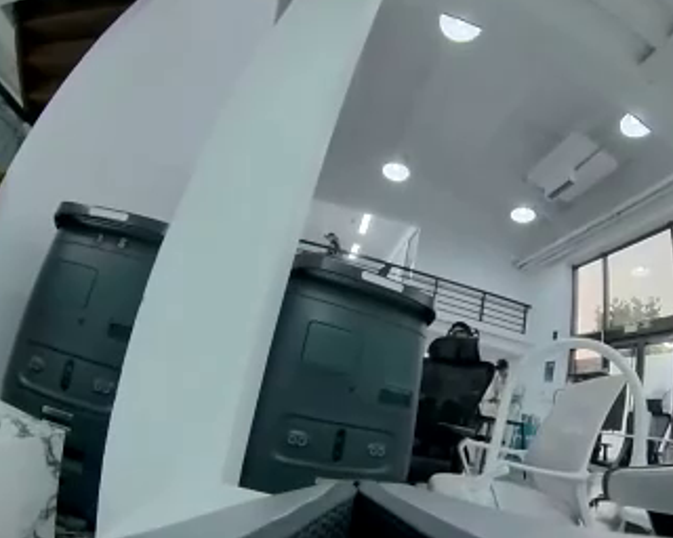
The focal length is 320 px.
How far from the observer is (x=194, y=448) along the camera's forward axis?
42.4cm

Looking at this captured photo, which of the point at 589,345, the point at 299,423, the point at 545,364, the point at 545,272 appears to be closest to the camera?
the point at 589,345

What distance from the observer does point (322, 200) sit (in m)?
7.159

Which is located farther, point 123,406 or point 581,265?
point 581,265

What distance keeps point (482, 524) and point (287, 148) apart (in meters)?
0.661

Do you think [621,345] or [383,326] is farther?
[621,345]

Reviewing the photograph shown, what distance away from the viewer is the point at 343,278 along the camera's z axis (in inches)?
33.57

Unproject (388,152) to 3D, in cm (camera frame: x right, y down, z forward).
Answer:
(100.7, -235.5, 626.4)

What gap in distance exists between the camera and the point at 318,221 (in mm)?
7022

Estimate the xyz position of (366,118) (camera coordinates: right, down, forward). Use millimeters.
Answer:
(540, -2794, 5727)

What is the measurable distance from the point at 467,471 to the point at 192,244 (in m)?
1.281

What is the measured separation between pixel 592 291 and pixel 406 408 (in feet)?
24.729

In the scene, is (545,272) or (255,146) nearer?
(255,146)

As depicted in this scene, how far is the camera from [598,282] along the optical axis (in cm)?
583.2

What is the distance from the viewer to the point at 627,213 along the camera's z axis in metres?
4.725

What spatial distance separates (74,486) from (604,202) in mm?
7667

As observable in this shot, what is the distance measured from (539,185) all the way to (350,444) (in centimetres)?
679.9

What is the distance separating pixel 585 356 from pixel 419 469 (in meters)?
6.719

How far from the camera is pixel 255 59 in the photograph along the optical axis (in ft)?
2.340

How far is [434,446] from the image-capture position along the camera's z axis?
1.258m

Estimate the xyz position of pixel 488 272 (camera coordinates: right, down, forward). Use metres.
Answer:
(3.607, -0.004, 7.093)

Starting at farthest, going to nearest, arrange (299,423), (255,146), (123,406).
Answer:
(299,423)
(255,146)
(123,406)

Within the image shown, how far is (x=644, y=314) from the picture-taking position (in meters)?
4.372
